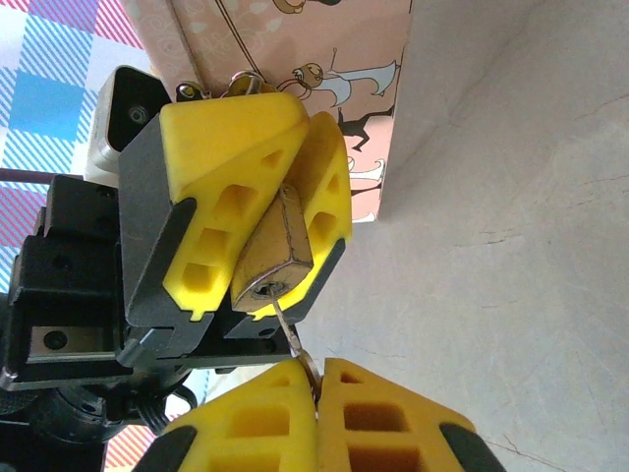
- Report the point-to-point distance between the surface at column 559, row 31 and the surface at column 277, row 168. No need to be exact. Reply in plain English.
- The surface at column 559, row 31 and the surface at column 277, row 168 sit about 135 mm from each other.
- What's farther from the viewpoint: the surface at column 613, row 115 or the surface at column 478, row 324? Reply in plain English.
- Of the surface at column 613, row 115 and the surface at column 478, row 324, the more remote from the camera is the surface at column 478, row 324.
- How far from the camera would you say the surface at column 530, row 239 is? No need to be exact. Reply in plain English.
- From the viewpoint of this photo, the surface at column 530, row 239 is 149 mm away.
- Distance from camera: which is greater, the surface at column 277, row 168 or the surface at column 559, row 31? Reply in plain English.
- Between the surface at column 277, row 168 and the surface at column 559, row 31, the one lying at greater depth is the surface at column 559, row 31.
